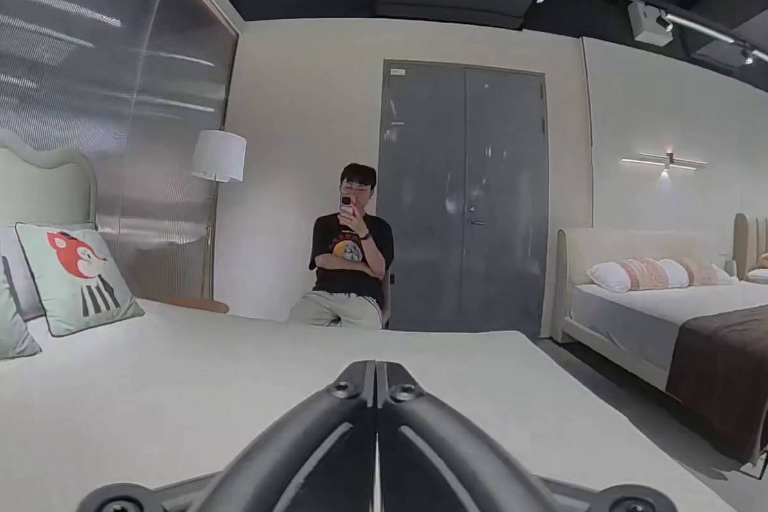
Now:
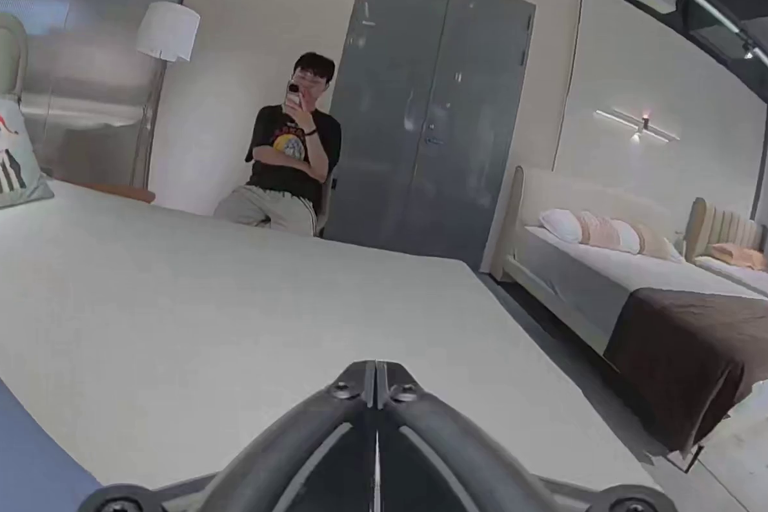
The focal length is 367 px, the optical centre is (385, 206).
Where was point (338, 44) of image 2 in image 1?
[373, 144]
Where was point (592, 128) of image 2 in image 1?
[622, 177]
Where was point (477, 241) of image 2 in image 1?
[533, 310]
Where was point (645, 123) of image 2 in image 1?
[670, 158]
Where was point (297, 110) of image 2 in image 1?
[352, 220]
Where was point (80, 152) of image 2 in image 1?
[154, 269]
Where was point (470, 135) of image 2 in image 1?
[509, 209]
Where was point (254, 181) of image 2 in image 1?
[320, 286]
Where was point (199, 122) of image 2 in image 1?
[256, 234]
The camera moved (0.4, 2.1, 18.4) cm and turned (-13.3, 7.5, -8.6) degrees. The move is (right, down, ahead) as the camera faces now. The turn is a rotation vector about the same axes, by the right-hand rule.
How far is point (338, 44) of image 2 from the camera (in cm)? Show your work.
Same point in image 1: (373, 144)
Lens distortion: too large to triangulate
Depth ≈ 254.2 cm
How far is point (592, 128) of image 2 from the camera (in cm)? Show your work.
Same point in image 1: (622, 177)
Lens distortion: too large to triangulate
Depth ≈ 284.2 cm
